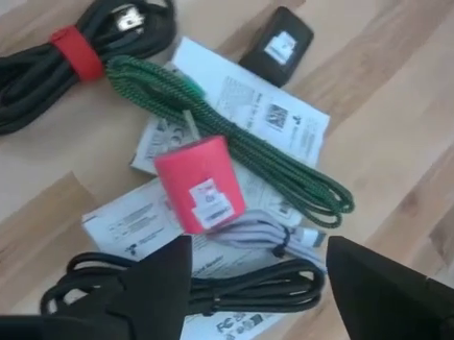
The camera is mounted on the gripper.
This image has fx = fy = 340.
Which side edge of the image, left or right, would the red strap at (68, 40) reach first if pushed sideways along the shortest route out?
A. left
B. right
A
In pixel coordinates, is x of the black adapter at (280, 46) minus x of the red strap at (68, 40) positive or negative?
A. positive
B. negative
A
